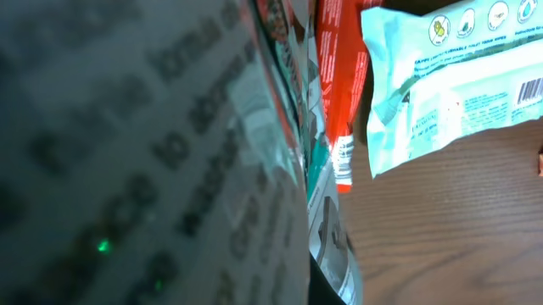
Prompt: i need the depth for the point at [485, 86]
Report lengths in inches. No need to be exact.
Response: 6 inches

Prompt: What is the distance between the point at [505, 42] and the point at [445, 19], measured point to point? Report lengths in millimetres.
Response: 45 millimetres

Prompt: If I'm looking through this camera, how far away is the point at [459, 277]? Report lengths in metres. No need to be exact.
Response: 0.25 metres

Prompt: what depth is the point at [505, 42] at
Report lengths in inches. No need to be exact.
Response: 5 inches

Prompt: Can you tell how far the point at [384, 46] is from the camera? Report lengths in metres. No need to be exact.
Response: 0.12 metres

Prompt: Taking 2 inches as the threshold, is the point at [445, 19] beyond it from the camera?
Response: yes

